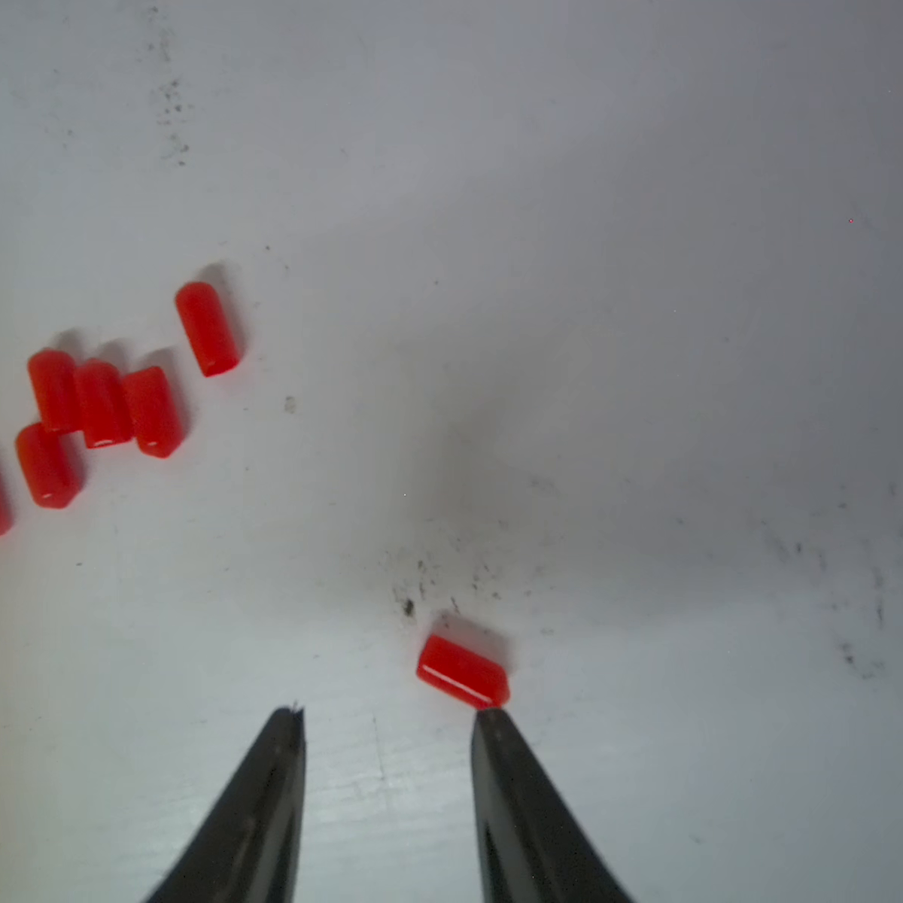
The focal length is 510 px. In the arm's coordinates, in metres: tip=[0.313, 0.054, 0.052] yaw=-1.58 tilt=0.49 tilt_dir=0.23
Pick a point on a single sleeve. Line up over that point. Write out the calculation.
Single sleeve: at (464, 672)
Where the gripper would land: (401, 642)
Offset right in the image: about 0.017 m
Offset up in the image: about -0.004 m
Image right, in the arm's axes = (cos(yaw), sin(yaw)) = (cos(-1.58), sin(-1.58)) = (-0.009, -1.000)
Image up, in the arm's axes = (-sin(yaw), cos(yaw)) = (1.000, -0.009)
Move = offset right * image right + offset up * image up = 0.017 * (-0.009, -1.000) + (-0.004) * (1.000, -0.009) = (-0.004, -0.017) m
Target = tip + move = (0.313, 0.054) + (-0.004, -0.017) = (0.309, 0.037) m
Length of the move = sqrt((-0.004)^2 + (-0.017)^2) = 0.017 m
Lined up already (within 0.02 m)? 0.017 < 0.02, so yes
